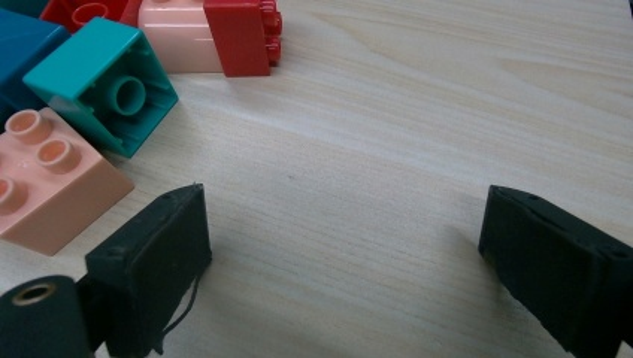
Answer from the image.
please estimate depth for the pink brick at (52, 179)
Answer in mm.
roughly 92 millimetres
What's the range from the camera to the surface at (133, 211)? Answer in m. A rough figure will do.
roughly 0.11 metres
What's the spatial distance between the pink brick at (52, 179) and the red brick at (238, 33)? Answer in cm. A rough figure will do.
roughly 8 centimetres
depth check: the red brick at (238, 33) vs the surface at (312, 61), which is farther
the surface at (312, 61)
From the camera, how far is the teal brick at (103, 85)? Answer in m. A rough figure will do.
roughly 0.10 metres
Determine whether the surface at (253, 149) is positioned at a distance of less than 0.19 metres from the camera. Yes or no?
yes
